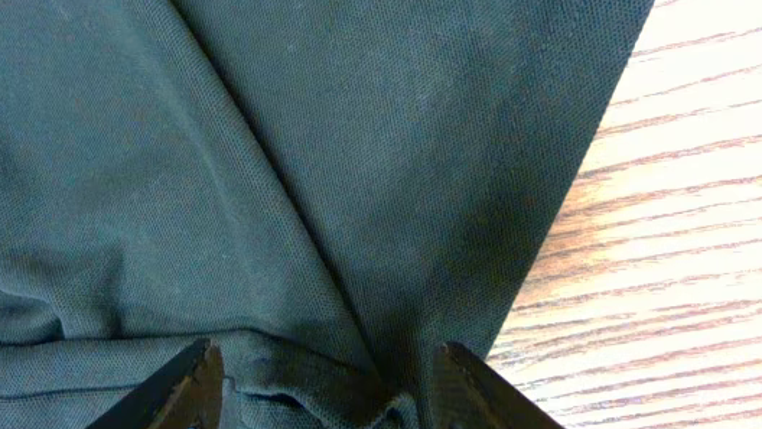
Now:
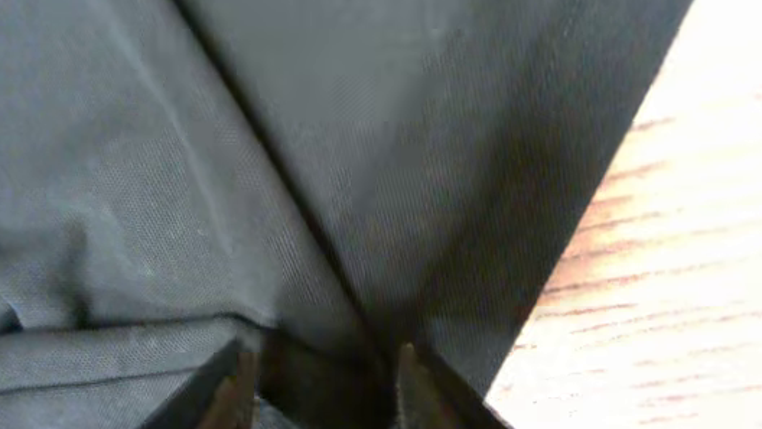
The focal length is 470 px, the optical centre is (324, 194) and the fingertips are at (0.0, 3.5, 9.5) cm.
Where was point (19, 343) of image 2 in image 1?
[62, 350]
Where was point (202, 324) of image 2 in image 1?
[223, 335]
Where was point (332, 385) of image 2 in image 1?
[333, 387]
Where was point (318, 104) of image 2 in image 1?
[326, 151]
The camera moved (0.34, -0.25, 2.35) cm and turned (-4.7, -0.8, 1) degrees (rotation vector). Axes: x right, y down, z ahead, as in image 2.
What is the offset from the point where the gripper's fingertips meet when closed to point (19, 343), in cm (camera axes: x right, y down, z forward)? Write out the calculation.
Same point in image 1: (62, 350)
Lens distortion: small
Corrected for the turn = (62, 350) rotated by (4.7, 0.8, -1) degrees = (79, 312)
Parallax in x = 79 − 19 = 60 px
Pixels from centre = 79 − 324 = -245 px
Depth = (focal length × move right − pixels from centre × move ahead) ÷ parallax = (470 × 0.34 − (-245) × 2.35) ÷ 60 = (159.8 − (-575.75)) ÷ 60 = 735.55 ÷ 60 = 12.3 cm
Right of the camera = (x − centre x) × depth ÷ focal length = (19 − 324) × 12.3 ÷ 470 = -8.0 cm
Down from the camera = (y − centre y) × depth ÷ focal length = (343 − 194) × 12.3 ÷ 470 = 3.9 cm
From the fingertips = (right, down, depth) − fingertips = (-8.0, 3.9, 12.3) − (0.0, 3.5, 9.5) = (-8.0, 0.4, 2.8) cm
Is that point where the fingertips would close? no
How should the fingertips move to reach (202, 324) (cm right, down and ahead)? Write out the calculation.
Same point in image 1: (223, 335)
Lens distortion: small
Corrected for the turn = (223, 335) rotated by (4.7, 0.8, -1) degrees = (234, 295)
Parallax in x = 234 − 202 = 32 px
Pixels from centre = 234 − 324 = -90 px
Depth = (focal length × move right − pixels from centre × move ahead) ÷ parallax = (470 × 0.34 − (-90) × 2.35) ÷ 32 = (159.8 − (-211.5)) ÷ 32 = 371.3 ÷ 32 = 11.6 cm
Right of the camera = (x − centre x) × depth ÷ focal length = (202 − 324) × 11.6 ÷ 470 = -3.0 cm
Down from the camera = (y − centre y) × depth ÷ focal length = (324 − 194) × 11.6 ÷ 470 = 3.2 cm
From the fingertips = (right, down, depth) − fingertips = (-3.0, 3.2, 11.6) − (0.0, 3.5, 9.5) = (-3.0, -0.3, 2.1) cm
Is that point where the fingertips would close? no
